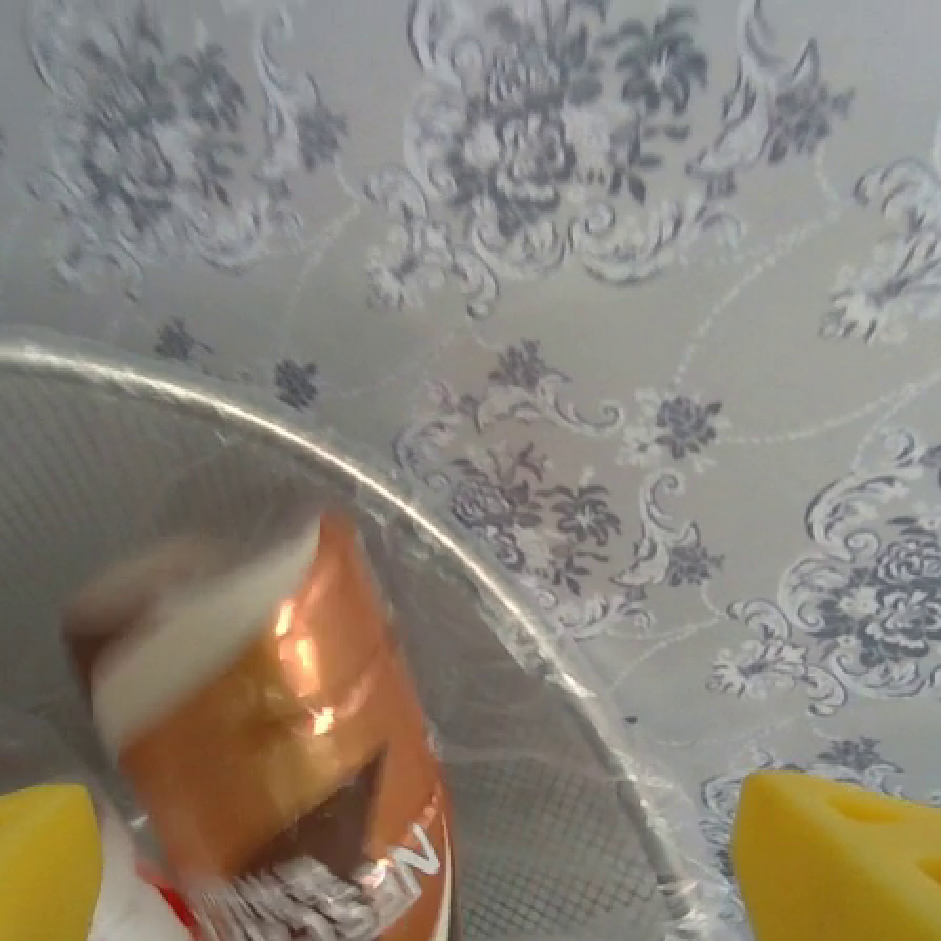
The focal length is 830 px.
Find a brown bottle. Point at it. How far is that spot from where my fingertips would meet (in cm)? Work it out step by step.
Where the fingertips would meet: pixel (416, 817), depth ≈ 9.3 cm
Brown bottle: pixel (243, 668), depth ≈ 14.0 cm
Forward = object depth - fingertip depth = 14.0 - 9.3 = 4.7 cm
Right of the fingertips ≈ -2.9 cm
Down from the fingertips ≈ -0.8 cm
Distance = √(forward² + right² + down²) = √(4.7² + (-2.9)² + (-0.8)²) = 5.6 cm
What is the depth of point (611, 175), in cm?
14.2
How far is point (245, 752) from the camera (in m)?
0.142
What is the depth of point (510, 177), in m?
0.149
